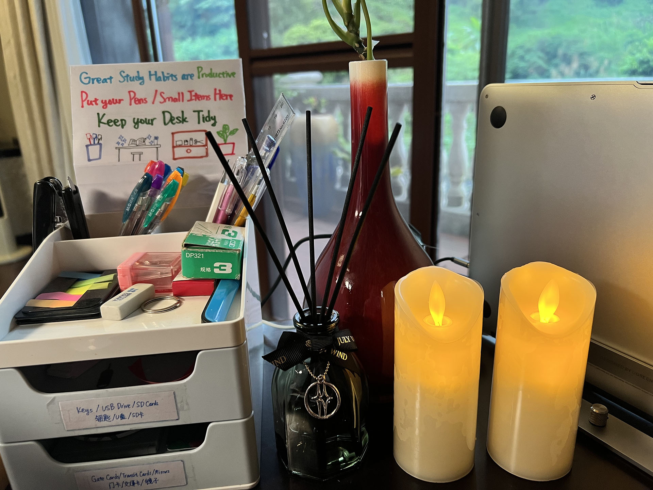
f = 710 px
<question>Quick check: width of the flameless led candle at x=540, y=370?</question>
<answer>6.7 centimetres</answer>
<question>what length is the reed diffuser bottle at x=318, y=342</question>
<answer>28.4 centimetres</answer>
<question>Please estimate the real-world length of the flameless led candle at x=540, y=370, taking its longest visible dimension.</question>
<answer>16.2 centimetres</answer>
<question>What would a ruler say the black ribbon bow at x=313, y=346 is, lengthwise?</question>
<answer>7.1 centimetres</answer>
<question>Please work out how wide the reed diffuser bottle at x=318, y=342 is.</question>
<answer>7.2 centimetres</answer>
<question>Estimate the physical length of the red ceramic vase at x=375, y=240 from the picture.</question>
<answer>28.8 centimetres</answer>
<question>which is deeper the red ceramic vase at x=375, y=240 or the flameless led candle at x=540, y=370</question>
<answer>the red ceramic vase</answer>
